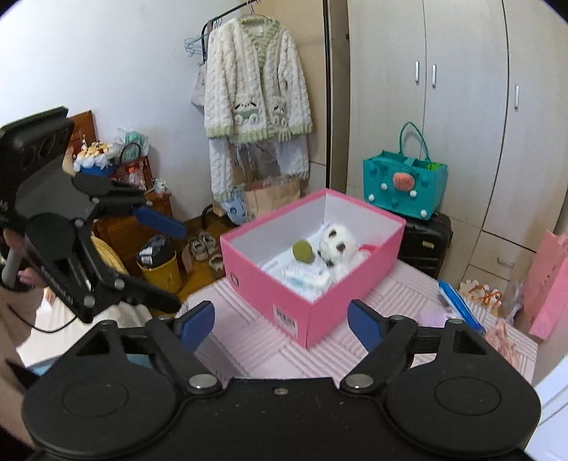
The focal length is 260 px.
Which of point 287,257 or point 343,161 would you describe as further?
point 343,161

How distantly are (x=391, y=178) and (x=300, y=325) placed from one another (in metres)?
0.797

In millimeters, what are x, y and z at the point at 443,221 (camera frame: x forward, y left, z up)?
(942, -675, 98)

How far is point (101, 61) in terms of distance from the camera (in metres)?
0.969

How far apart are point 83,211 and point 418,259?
3.528ft

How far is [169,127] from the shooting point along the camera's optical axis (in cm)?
149.1

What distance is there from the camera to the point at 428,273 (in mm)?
972

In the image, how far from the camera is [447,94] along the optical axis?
76.6 cm

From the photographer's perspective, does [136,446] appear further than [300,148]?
No

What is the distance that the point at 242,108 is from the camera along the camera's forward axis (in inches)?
43.17

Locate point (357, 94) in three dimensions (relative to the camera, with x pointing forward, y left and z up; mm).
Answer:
(1028, -350, 687)

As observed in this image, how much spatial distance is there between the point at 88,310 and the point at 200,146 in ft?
5.903

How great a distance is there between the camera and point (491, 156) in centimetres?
75.9

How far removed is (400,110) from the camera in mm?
937

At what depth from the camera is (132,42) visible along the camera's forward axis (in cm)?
102.8

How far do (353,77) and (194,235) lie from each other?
1.451m

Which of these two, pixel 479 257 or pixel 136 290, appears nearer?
pixel 136 290

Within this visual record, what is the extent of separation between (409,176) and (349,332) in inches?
27.61

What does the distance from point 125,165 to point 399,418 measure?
162.8cm

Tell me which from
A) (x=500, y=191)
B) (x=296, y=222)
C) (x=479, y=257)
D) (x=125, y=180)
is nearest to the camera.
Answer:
(x=296, y=222)

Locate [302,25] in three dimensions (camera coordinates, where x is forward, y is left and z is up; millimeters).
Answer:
(1075, -123, 1212)

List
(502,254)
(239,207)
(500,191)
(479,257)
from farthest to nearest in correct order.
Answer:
(239,207) → (479,257) → (502,254) → (500,191)

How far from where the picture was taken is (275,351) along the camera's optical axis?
1.249 feet
